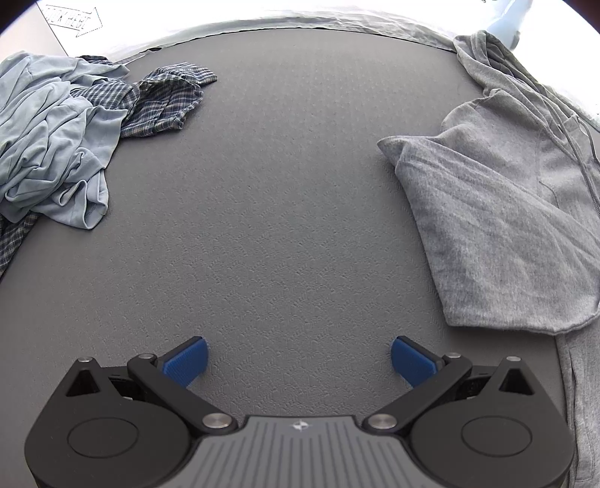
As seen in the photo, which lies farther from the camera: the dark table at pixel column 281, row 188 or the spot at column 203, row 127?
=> the spot at column 203, row 127
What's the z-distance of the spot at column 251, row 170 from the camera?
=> 20.1 cm
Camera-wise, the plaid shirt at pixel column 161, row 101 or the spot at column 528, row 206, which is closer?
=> the spot at column 528, row 206
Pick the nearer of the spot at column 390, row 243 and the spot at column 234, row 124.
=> the spot at column 390, row 243
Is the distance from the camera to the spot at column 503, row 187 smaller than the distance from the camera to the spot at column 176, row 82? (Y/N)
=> Y
